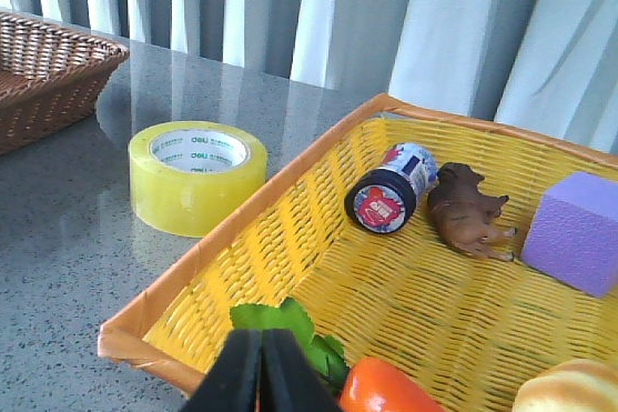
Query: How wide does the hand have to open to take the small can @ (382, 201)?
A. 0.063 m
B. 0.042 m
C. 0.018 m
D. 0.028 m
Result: B. 0.042 m
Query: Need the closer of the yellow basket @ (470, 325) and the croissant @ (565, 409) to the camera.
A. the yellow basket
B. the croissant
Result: B. the croissant
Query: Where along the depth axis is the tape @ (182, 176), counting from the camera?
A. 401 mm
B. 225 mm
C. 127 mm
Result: A. 401 mm
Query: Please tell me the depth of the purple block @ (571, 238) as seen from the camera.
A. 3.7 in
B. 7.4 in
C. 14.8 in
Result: C. 14.8 in
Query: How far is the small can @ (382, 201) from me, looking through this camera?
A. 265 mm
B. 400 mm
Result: B. 400 mm
